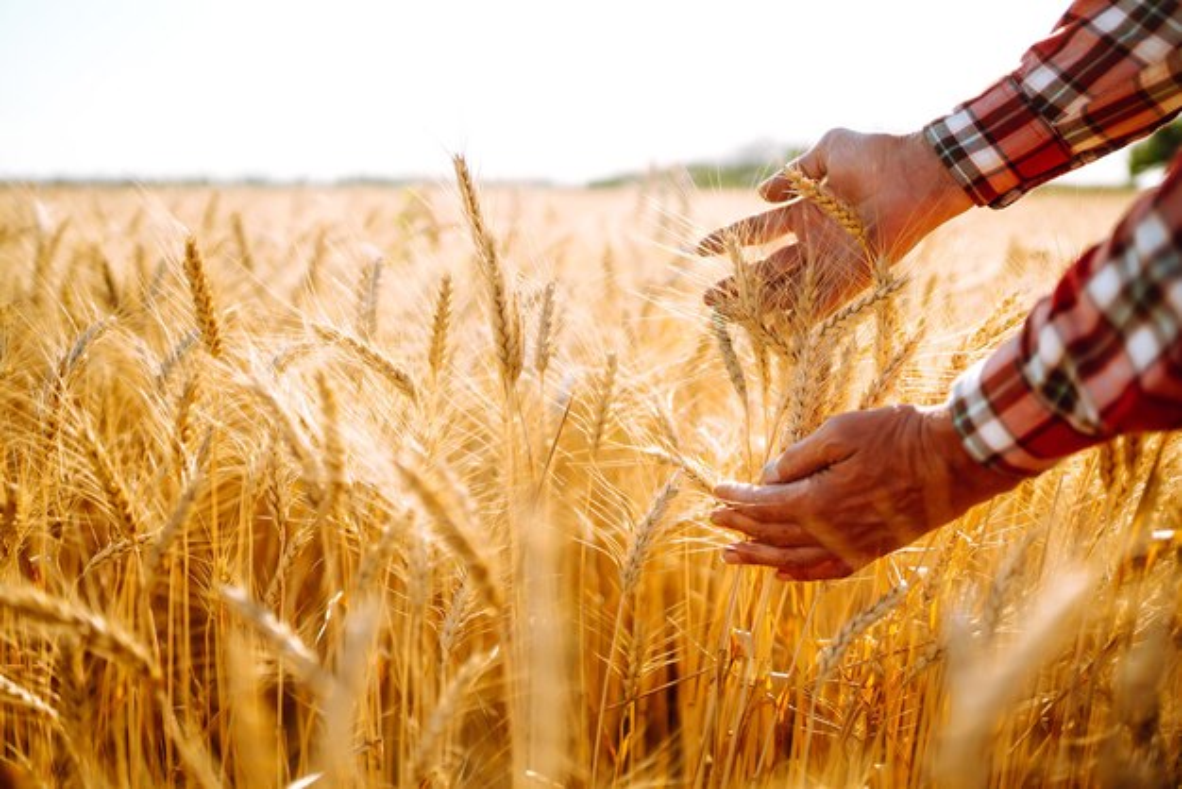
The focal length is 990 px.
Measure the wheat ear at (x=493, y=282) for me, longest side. 110 millimetres
